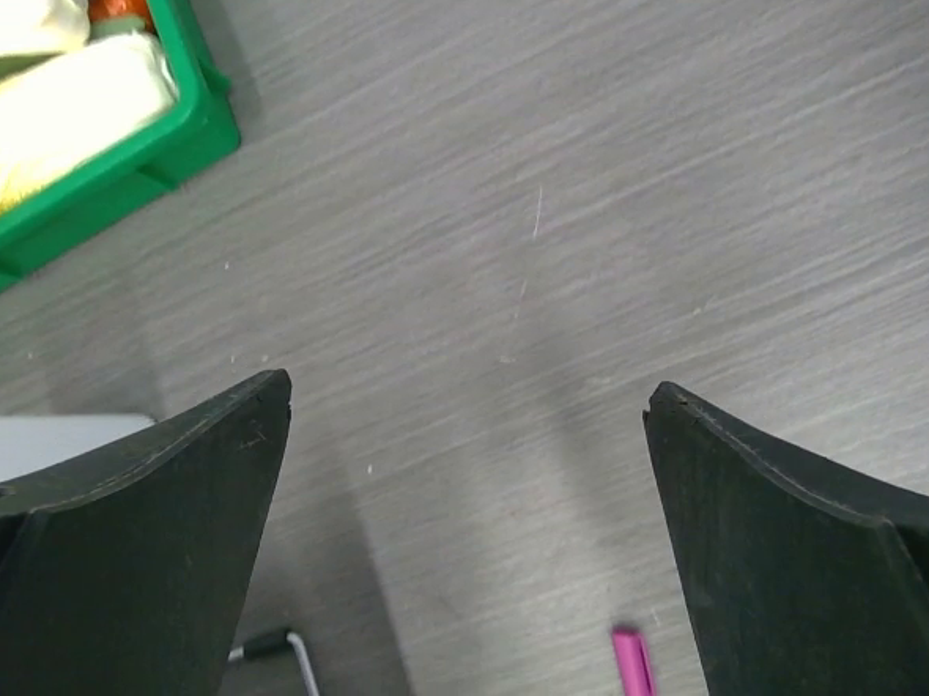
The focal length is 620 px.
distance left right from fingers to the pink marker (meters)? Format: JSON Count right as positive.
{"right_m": 0.074}
